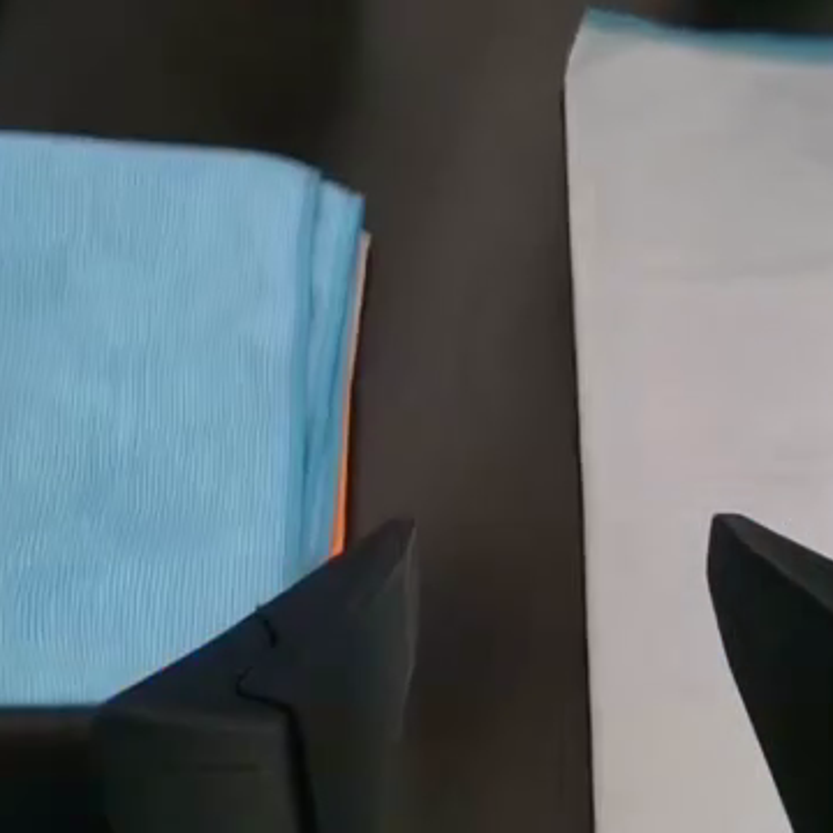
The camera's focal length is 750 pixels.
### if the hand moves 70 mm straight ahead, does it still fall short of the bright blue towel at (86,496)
yes

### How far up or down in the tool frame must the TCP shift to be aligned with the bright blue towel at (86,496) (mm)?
down: 52 mm

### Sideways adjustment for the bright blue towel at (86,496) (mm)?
left: 149 mm

